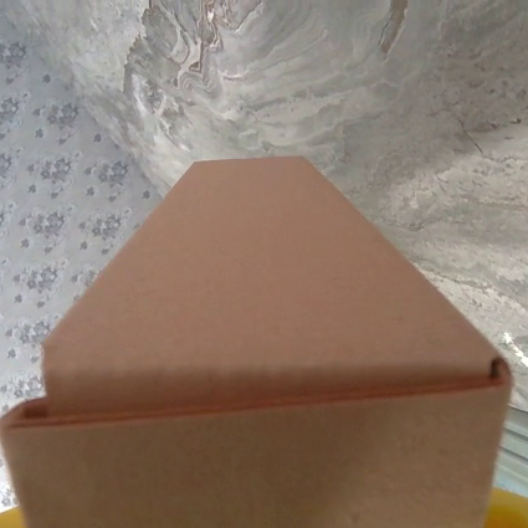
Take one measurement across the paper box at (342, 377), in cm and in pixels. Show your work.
Real size ≈ 4.4 cm
Edge pixels: (45, 377), (509, 377)
Apparent size = 509 - 45 = 464 px
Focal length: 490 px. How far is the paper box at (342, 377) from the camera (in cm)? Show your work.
Depth = focal length × real size / apparent size = 490 × 4.4 / 464 = 4.6 cm
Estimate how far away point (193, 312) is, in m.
0.054
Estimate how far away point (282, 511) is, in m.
0.049
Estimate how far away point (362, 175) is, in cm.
22.0
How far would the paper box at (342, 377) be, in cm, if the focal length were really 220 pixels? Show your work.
Depth = focal length × real size / apparent size = 220 × 4.4 / 464 = 2.1 cm
